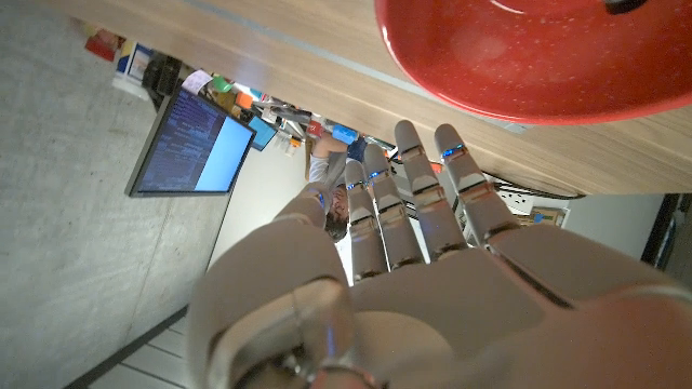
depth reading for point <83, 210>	1057 millimetres
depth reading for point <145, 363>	1553 millimetres
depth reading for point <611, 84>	143 millimetres
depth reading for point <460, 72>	187 millimetres
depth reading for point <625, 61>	137 millimetres
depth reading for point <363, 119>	480 millimetres
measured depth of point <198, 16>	337 millimetres
